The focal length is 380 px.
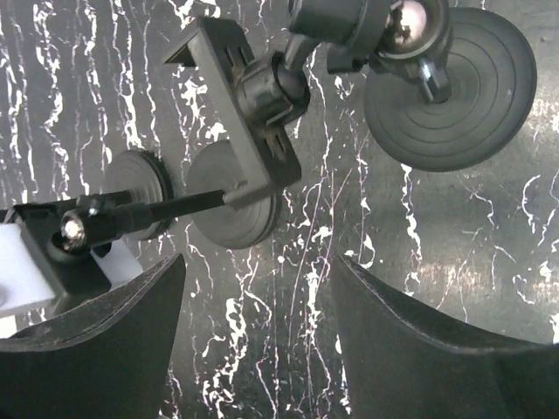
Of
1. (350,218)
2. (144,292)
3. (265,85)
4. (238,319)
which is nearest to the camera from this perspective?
(144,292)

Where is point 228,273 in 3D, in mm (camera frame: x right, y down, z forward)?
(-57, 71, 415)

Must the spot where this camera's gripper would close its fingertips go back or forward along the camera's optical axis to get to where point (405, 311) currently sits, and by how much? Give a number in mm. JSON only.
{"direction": "back", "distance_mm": 58}

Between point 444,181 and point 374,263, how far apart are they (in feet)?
0.293

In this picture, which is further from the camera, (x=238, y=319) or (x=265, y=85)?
(x=238, y=319)

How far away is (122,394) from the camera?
3.10 inches

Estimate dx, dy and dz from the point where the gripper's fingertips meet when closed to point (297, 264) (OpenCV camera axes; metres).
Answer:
(0.026, 0.032, 0.220)

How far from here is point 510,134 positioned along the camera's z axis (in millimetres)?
260

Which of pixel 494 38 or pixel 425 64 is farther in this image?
pixel 494 38

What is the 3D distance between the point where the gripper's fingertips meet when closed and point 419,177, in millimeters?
199

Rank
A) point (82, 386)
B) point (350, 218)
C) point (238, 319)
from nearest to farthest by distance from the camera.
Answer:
point (82, 386) < point (350, 218) < point (238, 319)

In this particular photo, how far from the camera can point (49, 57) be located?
0.510m

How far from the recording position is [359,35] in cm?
12.2

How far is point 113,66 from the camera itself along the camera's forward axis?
45.0 centimetres

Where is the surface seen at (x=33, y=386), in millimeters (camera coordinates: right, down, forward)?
(-33, 24, 49)

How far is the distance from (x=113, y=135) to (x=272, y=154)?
0.395m

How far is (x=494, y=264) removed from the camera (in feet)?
0.938

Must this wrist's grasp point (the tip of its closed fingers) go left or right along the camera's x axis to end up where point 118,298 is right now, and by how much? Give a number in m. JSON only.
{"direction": "left", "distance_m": 0.032}

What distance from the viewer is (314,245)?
356 millimetres

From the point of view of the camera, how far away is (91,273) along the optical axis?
9.84 inches

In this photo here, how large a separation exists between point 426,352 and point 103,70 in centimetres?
50.6

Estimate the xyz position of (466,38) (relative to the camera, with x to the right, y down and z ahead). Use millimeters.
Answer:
(126, -115, 260)

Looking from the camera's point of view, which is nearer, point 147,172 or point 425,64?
point 425,64

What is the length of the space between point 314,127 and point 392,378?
28.1cm

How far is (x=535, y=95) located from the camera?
10.15 inches

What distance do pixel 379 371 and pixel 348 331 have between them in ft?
0.097

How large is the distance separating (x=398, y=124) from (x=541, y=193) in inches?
4.20
